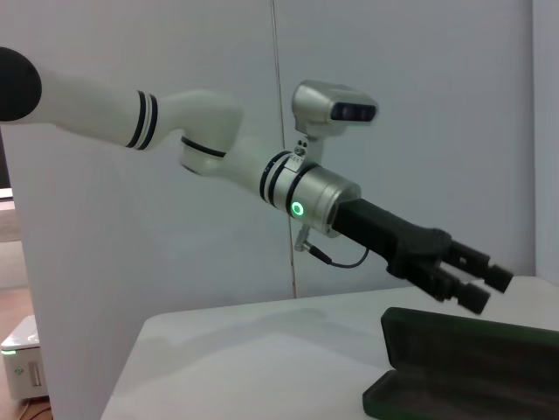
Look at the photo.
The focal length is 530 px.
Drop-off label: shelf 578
- please estimate depth for the point at 132,38
Use a full sentence.
- The point at 132,38 appears at a camera distance of 700 millimetres.
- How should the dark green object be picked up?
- Gently by its base, minding the hinge
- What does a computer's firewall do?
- It blocks unwanted network traffic from getting in or out.
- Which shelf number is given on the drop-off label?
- The label says shelf 578.
- distance camera the point at 105,377
Use a full sentence.
- Seen from the camera, the point at 105,377 lies at a depth of 802 millimetres.
- Looking at this photo, what's the depth of the case @ 472,359? Use a full sentence.
- In this image, the depth of the case @ 472,359 is roughly 500 millimetres.
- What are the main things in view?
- Robot arm with gripper, open case, white table, white box
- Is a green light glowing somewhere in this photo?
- Yes, a small green ring is lit.
